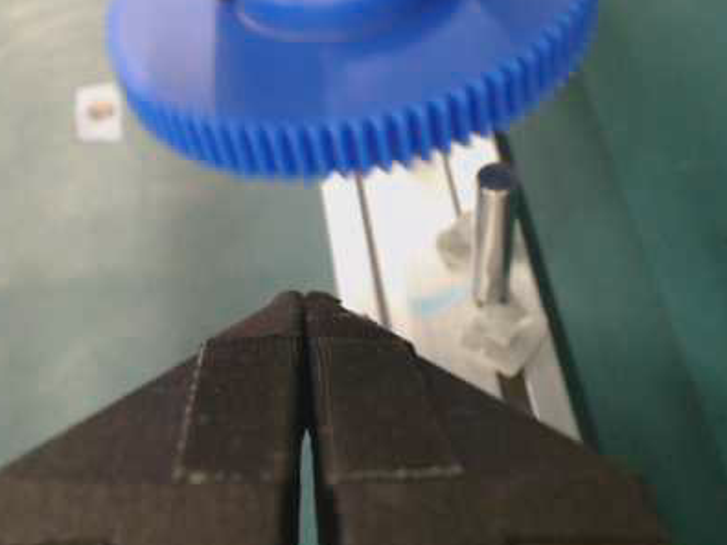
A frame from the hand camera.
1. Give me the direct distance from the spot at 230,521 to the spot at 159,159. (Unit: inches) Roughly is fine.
About 14 in, straight-line.
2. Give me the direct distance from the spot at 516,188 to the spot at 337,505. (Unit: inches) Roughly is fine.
About 9 in, straight-line.
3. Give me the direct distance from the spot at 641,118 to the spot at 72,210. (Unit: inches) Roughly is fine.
About 8 in, straight-line.
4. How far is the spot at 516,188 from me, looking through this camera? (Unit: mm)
Roughly 316 mm.
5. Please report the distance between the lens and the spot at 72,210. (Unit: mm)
426 mm.
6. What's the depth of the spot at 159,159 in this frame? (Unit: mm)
About 439 mm.
